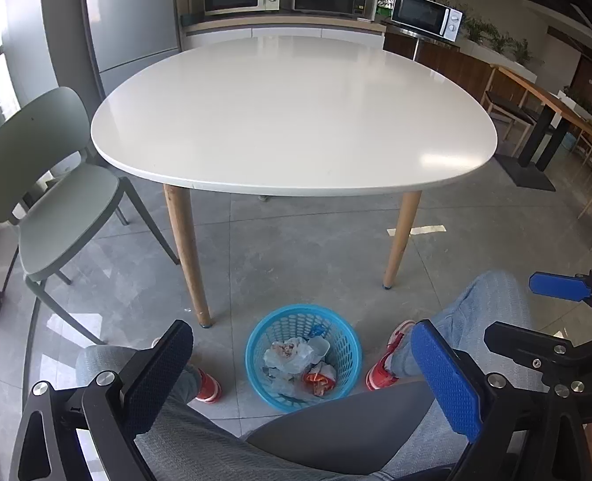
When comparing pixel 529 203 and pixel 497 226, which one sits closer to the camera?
pixel 497 226

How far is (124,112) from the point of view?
355mm

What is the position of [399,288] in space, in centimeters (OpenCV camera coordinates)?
(40.5, 18.7, 99.9)

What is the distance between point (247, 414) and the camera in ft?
2.32

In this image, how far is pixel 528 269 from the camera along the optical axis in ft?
3.50

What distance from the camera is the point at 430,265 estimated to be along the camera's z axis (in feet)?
3.50

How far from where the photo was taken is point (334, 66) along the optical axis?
0.48m

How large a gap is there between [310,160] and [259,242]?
86.8cm

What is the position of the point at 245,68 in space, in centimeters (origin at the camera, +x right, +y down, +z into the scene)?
(-10.2, -34.9, 46.5)

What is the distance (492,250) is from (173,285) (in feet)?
4.91

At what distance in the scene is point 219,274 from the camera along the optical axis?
3.313ft

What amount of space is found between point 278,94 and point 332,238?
81.4 cm

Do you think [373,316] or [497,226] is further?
[497,226]

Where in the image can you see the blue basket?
[259,376]

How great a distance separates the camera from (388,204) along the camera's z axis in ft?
4.20

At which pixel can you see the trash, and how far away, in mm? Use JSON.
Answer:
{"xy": [297, 361], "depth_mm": 663}

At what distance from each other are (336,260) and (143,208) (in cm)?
73.6

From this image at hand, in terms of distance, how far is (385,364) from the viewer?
2.246ft

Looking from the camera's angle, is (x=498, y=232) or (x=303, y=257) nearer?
(x=303, y=257)
